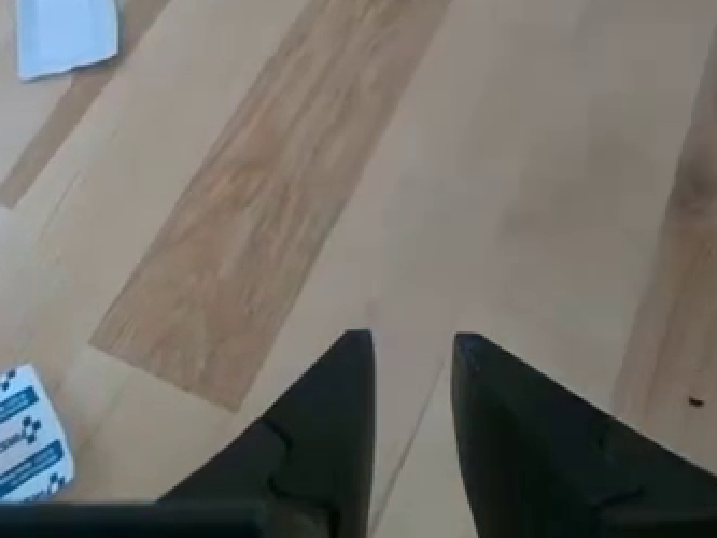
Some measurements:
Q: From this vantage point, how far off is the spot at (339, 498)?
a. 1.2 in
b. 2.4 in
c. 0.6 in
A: b
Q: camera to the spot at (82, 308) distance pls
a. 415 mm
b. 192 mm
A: b
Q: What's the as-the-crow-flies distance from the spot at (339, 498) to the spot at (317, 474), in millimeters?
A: 3 mm
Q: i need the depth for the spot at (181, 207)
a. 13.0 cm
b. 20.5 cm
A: b
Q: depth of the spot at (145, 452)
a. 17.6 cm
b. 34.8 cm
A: a
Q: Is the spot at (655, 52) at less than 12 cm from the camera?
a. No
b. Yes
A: a
